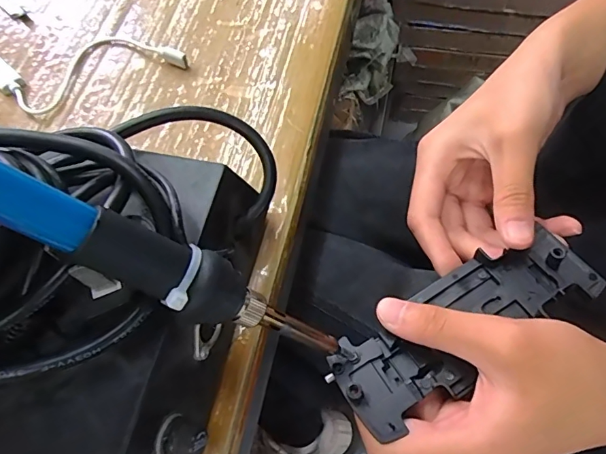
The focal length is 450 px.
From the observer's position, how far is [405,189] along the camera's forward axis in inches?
16.50

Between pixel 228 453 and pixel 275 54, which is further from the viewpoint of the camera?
pixel 275 54

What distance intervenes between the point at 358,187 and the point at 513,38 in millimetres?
750

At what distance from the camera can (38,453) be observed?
0.474ft

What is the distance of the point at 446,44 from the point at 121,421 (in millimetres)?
1039

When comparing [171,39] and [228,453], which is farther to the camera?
[171,39]

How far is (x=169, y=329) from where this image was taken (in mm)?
159

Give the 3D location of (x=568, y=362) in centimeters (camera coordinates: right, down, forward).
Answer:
(10.0, 5.1, 16.4)

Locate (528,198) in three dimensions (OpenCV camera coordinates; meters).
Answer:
(0.105, -0.014, 0.204)

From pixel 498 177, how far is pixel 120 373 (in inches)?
7.03

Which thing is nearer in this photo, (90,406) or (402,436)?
(90,406)

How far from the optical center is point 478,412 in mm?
167

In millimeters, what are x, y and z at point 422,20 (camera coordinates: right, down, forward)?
(258, -446, 958)

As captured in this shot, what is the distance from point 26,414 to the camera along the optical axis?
0.148m

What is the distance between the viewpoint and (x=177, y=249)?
0.479ft

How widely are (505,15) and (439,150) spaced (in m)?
0.847

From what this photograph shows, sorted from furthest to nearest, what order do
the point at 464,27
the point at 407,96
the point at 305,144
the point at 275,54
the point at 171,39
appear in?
the point at 407,96
the point at 464,27
the point at 171,39
the point at 275,54
the point at 305,144

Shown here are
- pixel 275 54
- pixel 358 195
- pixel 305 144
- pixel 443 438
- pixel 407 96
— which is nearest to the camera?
pixel 443 438

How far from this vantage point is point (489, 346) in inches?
6.60

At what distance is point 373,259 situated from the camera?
39.5 centimetres

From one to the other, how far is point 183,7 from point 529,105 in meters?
0.247

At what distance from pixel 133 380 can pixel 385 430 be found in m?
0.097

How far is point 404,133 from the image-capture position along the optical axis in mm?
1215
